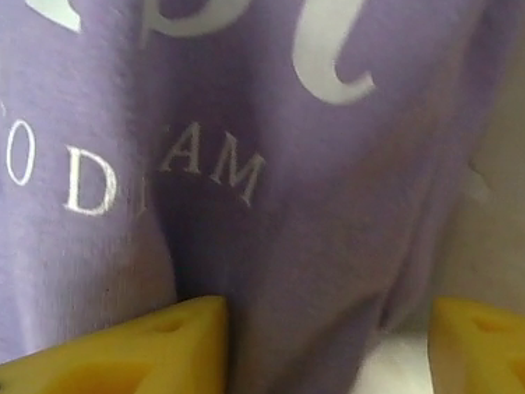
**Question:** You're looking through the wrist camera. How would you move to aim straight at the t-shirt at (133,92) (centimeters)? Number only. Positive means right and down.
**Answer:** -2.9, -4.1

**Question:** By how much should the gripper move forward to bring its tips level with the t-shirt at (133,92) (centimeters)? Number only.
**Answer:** 0.5

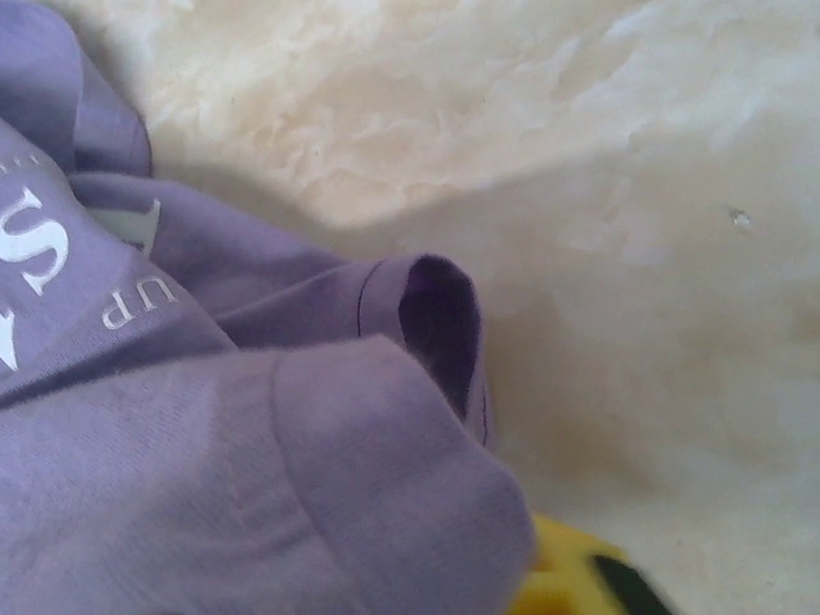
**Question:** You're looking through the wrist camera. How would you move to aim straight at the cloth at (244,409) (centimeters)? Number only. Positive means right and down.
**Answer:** -2.7, -2.3

